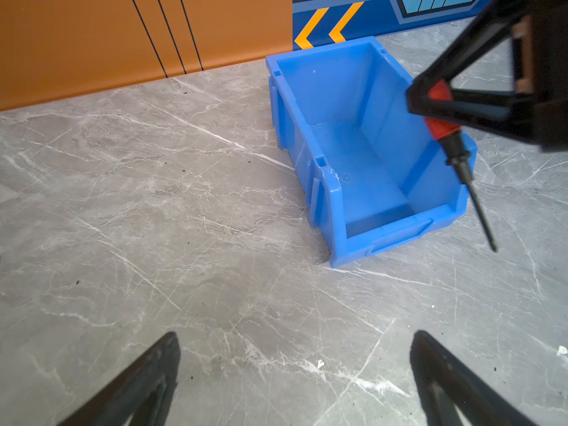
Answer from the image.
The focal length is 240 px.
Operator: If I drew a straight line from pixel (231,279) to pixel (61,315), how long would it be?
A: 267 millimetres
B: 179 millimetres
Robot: B
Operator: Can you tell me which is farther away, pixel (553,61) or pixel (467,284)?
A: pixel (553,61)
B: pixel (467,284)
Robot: B
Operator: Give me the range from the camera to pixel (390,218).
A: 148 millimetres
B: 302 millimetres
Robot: B
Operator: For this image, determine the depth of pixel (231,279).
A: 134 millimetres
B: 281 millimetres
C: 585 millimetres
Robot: B
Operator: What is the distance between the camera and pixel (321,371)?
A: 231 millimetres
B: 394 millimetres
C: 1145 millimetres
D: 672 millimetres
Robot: A
